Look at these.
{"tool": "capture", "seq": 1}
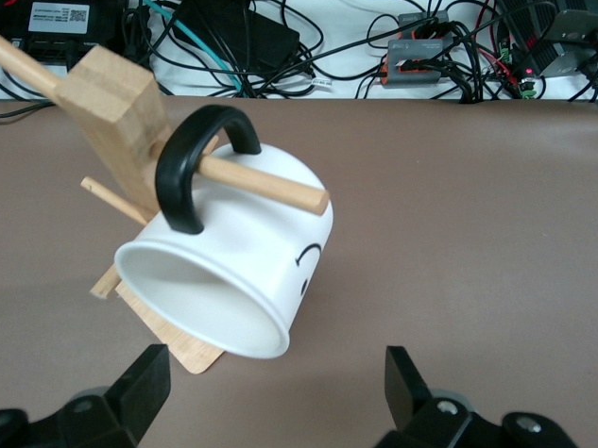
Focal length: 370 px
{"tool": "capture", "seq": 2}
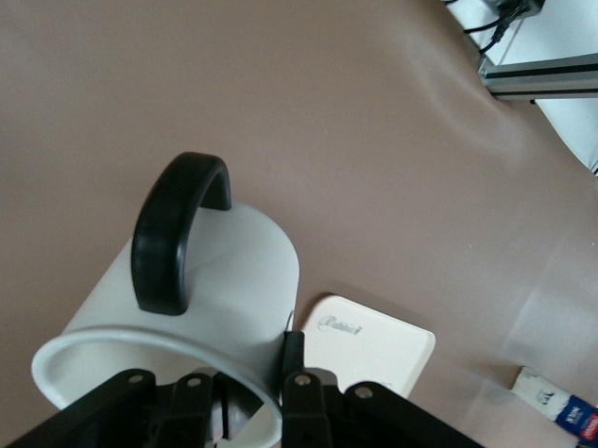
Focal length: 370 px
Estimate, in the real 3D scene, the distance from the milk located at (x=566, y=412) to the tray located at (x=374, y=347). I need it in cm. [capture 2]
Approximately 55.4 centimetres
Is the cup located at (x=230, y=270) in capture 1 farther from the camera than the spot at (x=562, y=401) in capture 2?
No
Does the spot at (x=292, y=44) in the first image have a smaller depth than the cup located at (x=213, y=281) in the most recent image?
No
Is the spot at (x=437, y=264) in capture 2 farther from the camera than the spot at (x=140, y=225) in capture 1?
Yes
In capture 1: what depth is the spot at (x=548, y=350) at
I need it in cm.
Approximately 47.3 centimetres
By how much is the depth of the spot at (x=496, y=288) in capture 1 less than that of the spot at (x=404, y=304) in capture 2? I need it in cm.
14.1 centimetres
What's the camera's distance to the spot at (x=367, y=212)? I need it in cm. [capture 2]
Approximately 54.5 centimetres
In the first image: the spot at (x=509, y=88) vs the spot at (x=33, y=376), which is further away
The spot at (x=509, y=88)
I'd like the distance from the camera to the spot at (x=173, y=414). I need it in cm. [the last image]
Approximately 9.5 centimetres
